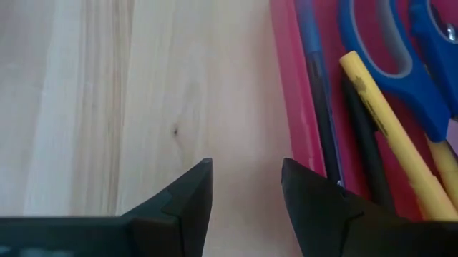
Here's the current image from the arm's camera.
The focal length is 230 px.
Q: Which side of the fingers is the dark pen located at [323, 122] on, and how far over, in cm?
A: right: 3.6 cm
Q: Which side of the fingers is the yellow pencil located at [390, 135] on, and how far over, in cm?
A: right: 6.7 cm
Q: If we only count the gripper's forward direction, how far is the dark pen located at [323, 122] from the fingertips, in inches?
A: approximately 0.5 in
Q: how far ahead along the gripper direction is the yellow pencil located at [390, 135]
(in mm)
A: approximately 7 mm
